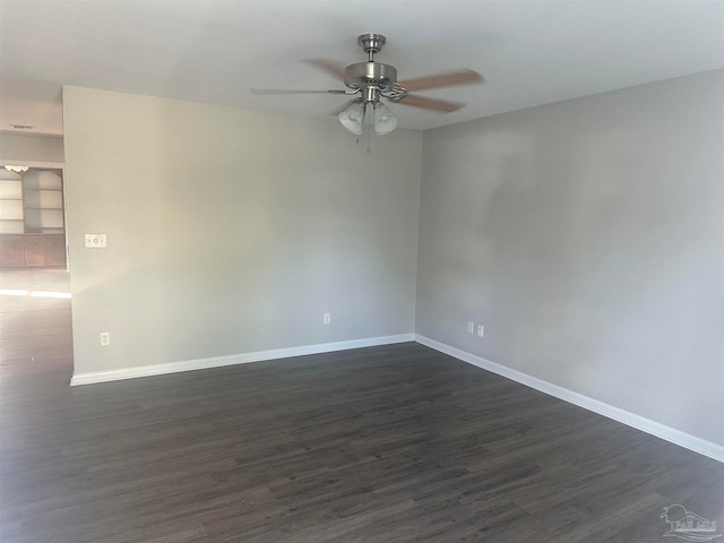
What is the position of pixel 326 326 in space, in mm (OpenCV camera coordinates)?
(-398, 613, 5180)

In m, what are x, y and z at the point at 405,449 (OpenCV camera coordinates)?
(0.29, 1.17, 3.05)

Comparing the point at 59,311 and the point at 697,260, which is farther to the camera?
the point at 59,311

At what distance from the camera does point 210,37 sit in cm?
262

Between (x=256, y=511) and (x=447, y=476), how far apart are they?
111 centimetres

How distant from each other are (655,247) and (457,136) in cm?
237

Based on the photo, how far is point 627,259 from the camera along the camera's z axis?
11.3ft

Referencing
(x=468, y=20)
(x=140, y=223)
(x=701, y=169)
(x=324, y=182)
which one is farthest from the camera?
(x=324, y=182)

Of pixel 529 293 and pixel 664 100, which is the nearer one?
pixel 664 100

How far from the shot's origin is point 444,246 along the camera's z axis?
5.23 meters

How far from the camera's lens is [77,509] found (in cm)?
234

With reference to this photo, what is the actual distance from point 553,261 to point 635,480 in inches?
71.9

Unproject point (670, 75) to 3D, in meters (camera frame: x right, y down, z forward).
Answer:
(2.05, -1.31, 3.08)

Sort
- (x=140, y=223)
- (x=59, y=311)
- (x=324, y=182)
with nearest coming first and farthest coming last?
(x=140, y=223)
(x=324, y=182)
(x=59, y=311)

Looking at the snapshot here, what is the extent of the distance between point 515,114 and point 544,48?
166 centimetres

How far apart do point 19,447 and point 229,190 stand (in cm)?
261

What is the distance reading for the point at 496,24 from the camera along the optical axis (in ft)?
7.72

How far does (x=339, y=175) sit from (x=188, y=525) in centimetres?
366

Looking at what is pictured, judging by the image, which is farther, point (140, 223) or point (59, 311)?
point (59, 311)

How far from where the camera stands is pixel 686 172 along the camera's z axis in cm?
309

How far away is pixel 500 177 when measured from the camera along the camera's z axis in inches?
176

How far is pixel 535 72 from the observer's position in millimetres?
3141

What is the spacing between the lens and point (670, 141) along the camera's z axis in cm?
317
